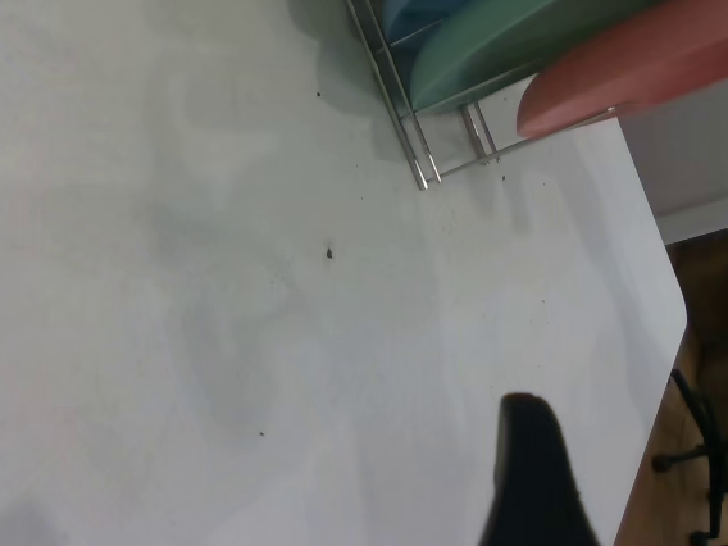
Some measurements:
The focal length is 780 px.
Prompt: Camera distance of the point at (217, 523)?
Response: 25.8 cm

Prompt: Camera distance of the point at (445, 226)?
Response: 42.0 cm

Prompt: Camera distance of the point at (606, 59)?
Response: 32.6 cm

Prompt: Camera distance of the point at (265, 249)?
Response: 30.6 cm

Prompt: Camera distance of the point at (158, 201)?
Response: 27.0 cm

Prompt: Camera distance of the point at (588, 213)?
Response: 60.9 cm

